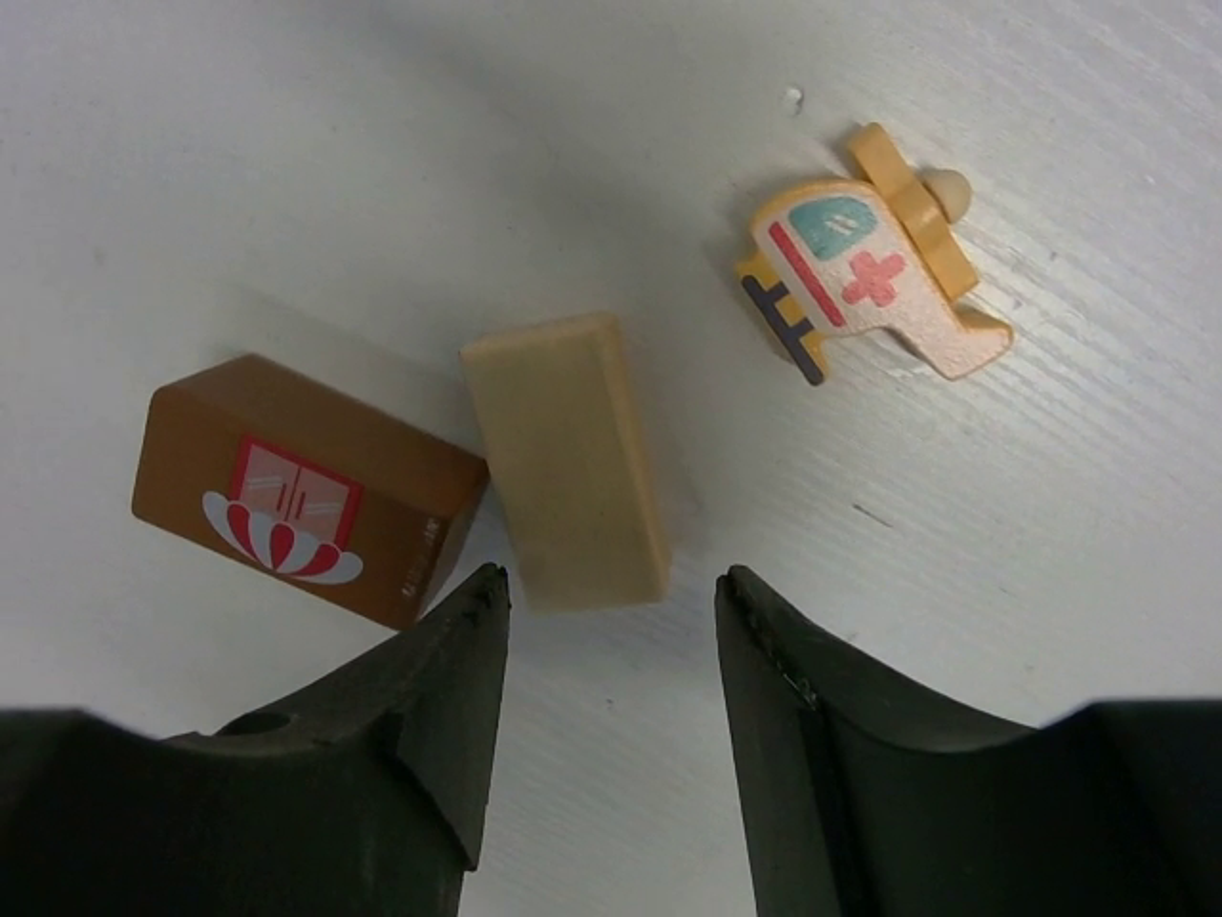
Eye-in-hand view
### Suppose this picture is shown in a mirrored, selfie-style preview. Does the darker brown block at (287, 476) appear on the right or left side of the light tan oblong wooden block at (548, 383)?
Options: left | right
right

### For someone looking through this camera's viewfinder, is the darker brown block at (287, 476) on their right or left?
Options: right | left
left

